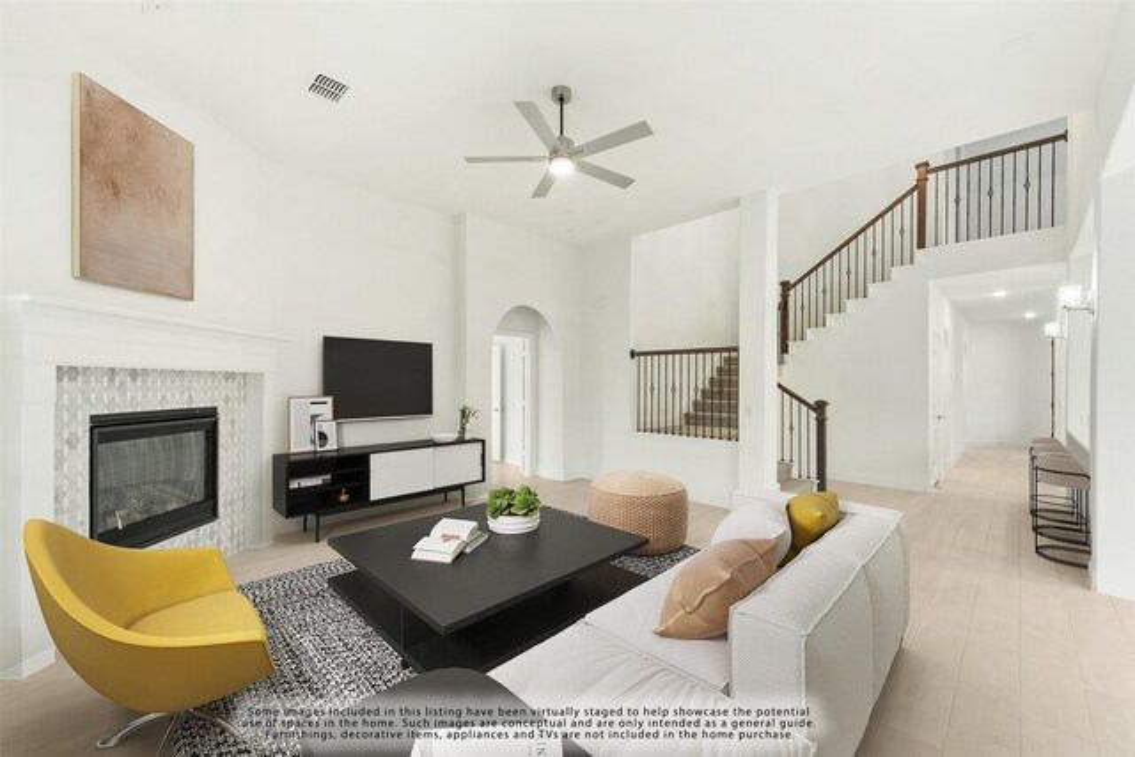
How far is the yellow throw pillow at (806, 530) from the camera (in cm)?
211.7
